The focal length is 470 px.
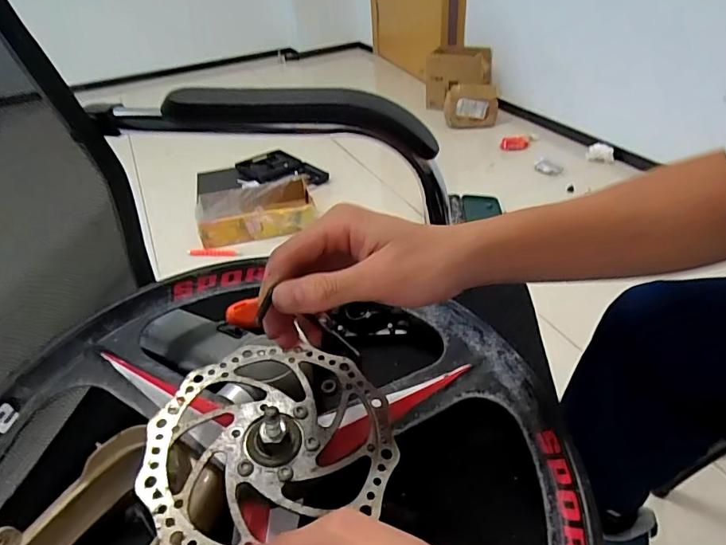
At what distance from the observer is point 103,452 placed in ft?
1.095

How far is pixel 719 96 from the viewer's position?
4.366ft

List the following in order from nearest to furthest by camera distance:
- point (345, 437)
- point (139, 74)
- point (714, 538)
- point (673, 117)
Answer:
1. point (345, 437)
2. point (714, 538)
3. point (673, 117)
4. point (139, 74)

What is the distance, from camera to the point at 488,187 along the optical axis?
5.315 ft

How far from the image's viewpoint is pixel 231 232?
1.412 m

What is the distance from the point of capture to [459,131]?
2.030 meters

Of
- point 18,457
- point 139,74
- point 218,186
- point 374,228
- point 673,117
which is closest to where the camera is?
point 374,228

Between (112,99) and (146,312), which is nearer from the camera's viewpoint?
(146,312)

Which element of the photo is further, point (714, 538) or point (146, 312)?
point (714, 538)

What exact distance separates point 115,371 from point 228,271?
131mm

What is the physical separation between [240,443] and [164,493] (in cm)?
4.8

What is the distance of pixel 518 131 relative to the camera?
1942 mm

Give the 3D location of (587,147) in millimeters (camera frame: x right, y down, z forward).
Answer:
(846, -471, 1750)

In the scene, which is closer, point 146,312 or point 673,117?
point 146,312

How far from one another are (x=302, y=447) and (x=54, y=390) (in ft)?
0.664

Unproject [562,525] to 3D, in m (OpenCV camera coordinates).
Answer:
(0.128, 0.162, 0.302)

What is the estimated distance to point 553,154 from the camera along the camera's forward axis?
173.7cm

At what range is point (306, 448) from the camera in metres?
0.296

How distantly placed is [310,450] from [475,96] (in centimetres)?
199.4

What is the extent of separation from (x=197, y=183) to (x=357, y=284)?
1.746m

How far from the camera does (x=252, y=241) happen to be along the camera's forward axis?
146.4cm

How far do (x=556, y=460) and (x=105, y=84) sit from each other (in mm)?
2721

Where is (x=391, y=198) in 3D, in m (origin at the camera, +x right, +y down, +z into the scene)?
(0.112, -0.294, 1.841)
